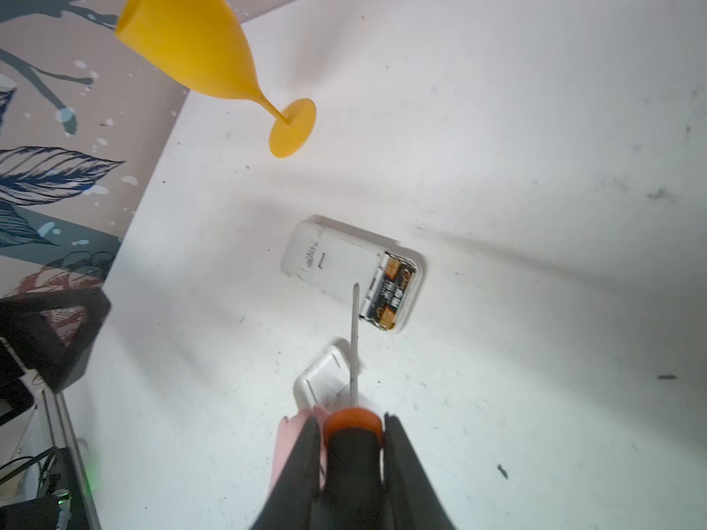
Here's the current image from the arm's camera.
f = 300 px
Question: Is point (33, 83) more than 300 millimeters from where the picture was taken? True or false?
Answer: True

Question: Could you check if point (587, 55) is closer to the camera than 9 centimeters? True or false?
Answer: False

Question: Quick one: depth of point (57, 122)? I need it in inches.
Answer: ~20.3 inches

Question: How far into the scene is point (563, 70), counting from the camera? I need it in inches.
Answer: ~7.8 inches

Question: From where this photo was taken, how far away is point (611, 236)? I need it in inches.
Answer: ~6.3 inches

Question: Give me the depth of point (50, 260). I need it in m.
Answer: ~0.553 meters

